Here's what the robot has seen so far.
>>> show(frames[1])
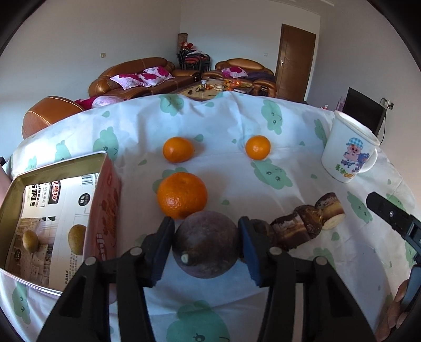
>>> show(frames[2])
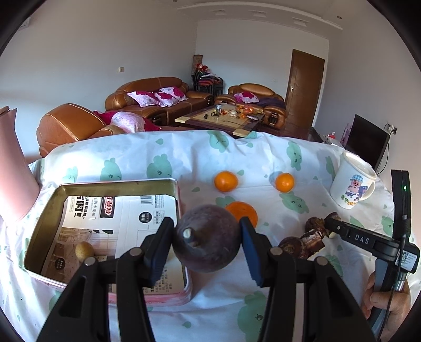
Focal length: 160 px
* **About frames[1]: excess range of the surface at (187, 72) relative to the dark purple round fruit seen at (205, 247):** 2714 millimetres
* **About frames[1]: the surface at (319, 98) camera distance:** 2535 millimetres
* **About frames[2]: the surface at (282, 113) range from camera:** 2808 millimetres
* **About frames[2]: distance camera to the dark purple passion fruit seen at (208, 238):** 91 millimetres
